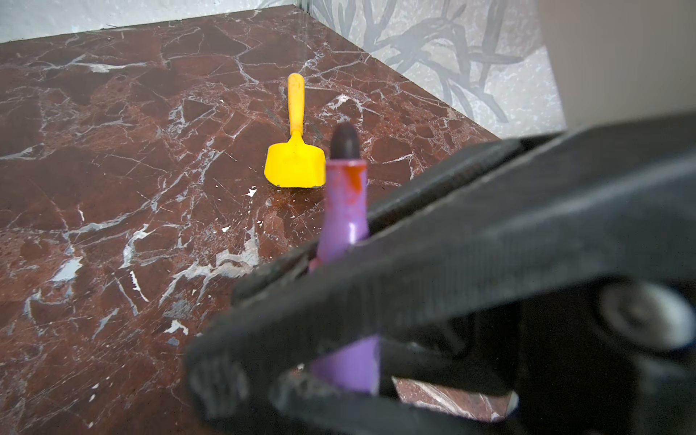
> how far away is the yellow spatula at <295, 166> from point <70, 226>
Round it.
21 centimeters
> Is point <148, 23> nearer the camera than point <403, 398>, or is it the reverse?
point <403, 398>
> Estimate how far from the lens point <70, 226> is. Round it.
22 centimeters
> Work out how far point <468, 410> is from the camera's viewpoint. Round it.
20 centimeters
